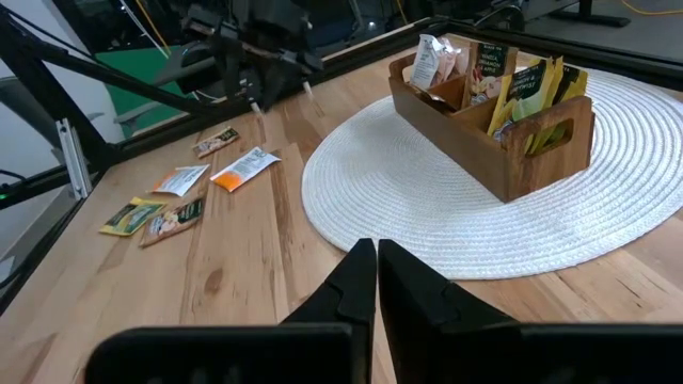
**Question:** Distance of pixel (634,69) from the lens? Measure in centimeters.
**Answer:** Estimated at 36.5 cm.

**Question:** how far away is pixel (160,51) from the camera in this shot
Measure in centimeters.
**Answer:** I'd say 261.9 cm.

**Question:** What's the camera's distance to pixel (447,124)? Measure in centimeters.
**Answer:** 32.9 cm from the camera.

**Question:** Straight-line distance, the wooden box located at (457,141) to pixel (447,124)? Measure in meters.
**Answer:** 0.019 m or so.

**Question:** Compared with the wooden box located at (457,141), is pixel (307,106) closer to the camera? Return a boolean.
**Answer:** False

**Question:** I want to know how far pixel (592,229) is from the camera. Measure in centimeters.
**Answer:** Its depth is about 23.6 cm.

